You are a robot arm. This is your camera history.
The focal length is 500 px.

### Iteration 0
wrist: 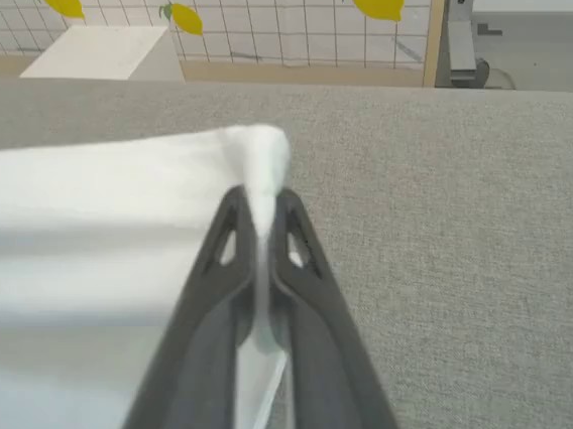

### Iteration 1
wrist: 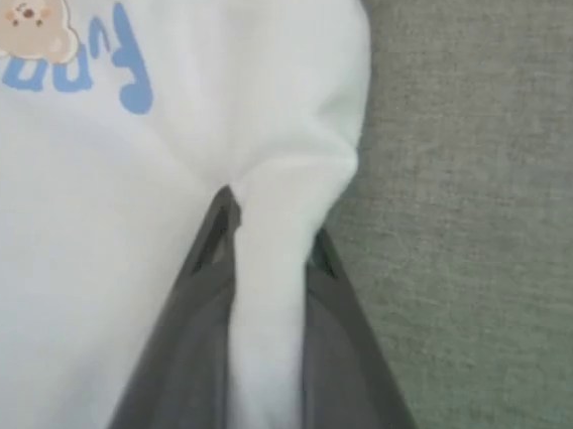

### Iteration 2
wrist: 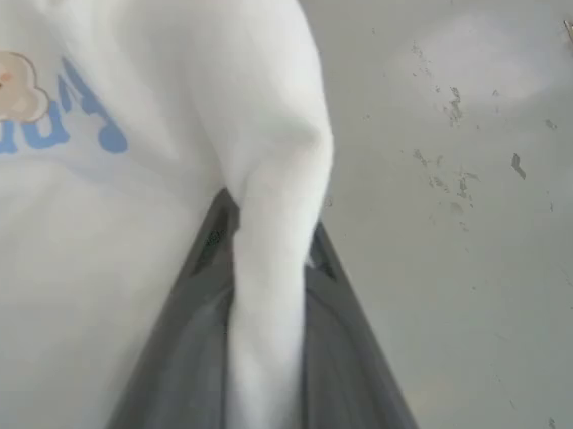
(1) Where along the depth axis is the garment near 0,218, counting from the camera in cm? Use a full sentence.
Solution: From the lens, the garment near 0,218 is about 11.8 cm away.
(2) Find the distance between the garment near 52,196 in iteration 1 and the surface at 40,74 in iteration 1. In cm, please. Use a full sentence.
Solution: The real-world distance between the garment near 52,196 in iteration 1 and the surface at 40,74 in iteration 1 is approximately 3.4 cm.
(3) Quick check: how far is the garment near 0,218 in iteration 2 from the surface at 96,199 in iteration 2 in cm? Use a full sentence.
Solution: The garment near 0,218 in iteration 2 and the surface at 96,199 in iteration 2 sit about 2.4 cm from each other.
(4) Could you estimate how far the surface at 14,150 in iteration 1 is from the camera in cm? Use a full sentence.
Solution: The surface at 14,150 in iteration 1 has a depth from the camera of 12.1 cm.
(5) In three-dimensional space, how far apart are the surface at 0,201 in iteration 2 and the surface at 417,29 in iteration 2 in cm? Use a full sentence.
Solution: The surface at 0,201 in iteration 2 and the surface at 417,29 in iteration 2 sit about 101.3 cm from each other.
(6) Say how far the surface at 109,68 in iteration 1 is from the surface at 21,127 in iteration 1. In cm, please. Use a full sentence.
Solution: Measured in 3D, the distance from the surface at 109,68 in iteration 1 to the surface at 21,127 in iteration 1 is 2.8 cm.
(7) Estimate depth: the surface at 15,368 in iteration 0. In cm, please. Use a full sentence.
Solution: The range from the camera to the surface at 15,368 in iteration 0 is 21.6 cm.
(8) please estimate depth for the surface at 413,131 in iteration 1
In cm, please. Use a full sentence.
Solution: The surface at 413,131 in iteration 1 lies at roughly 10.4 cm from the camera.
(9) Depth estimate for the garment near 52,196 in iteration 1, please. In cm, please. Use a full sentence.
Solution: Looking through the camera, the garment near 52,196 in iteration 1 is about 11.9 cm away.
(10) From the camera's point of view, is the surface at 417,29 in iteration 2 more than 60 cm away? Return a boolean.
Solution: True
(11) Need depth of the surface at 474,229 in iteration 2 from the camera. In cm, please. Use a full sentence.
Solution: The z-distance from the camera to the surface at 474,229 in iteration 2 is 91.3 cm.
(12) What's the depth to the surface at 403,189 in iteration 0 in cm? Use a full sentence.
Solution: The photo places the surface at 403,189 in iteration 0 at a depth of 27.0 cm.
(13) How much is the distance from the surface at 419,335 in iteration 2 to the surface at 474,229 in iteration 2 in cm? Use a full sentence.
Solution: The distance of the surface at 419,335 in iteration 2 from the surface at 474,229 in iteration 2 is about 24.9 cm.
